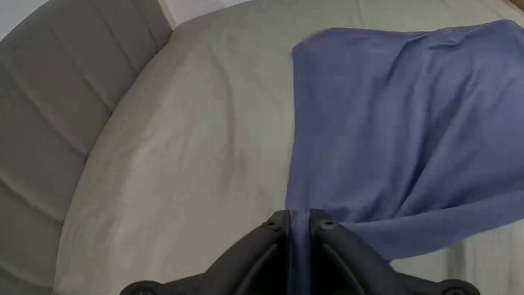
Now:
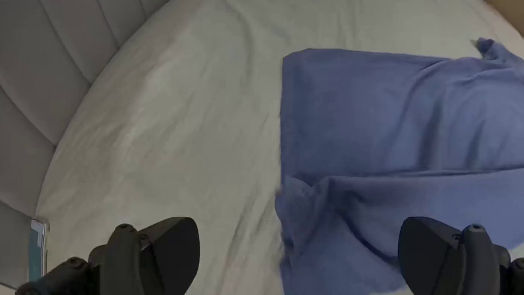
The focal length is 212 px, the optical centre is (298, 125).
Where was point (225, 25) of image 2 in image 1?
[208, 84]
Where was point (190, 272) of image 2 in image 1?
on the gripper
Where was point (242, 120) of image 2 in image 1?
[224, 228]
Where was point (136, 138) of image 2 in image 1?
[127, 235]
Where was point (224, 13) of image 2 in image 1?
[208, 67]
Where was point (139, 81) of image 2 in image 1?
[126, 162]
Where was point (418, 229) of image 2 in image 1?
on the gripper
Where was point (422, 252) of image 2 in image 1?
on the gripper
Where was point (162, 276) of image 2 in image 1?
on the gripper
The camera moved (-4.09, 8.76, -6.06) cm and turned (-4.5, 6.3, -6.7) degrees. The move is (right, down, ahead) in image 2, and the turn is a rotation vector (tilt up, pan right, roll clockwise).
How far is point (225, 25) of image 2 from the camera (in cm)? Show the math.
Match in image 1: (208, 84)
Lens distortion: too large to triangulate
Estimated depth: about 40.4 cm
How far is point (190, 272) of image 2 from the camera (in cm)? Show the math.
Match in image 1: it moves with the camera, so can't triangulate
Estimated depth: about 7.2 cm
